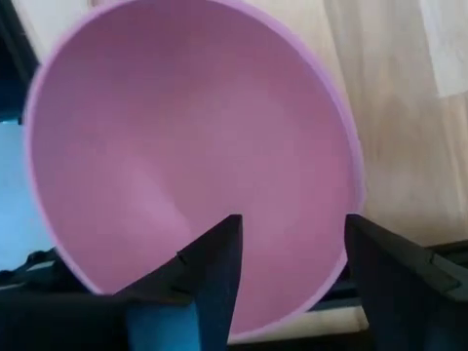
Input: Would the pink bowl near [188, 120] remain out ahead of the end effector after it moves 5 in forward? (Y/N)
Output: N
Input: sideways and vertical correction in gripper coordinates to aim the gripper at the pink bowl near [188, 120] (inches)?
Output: Left by 2.2 in; up by 0.8 in
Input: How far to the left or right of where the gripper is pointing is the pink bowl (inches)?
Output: Left by 2.2 in
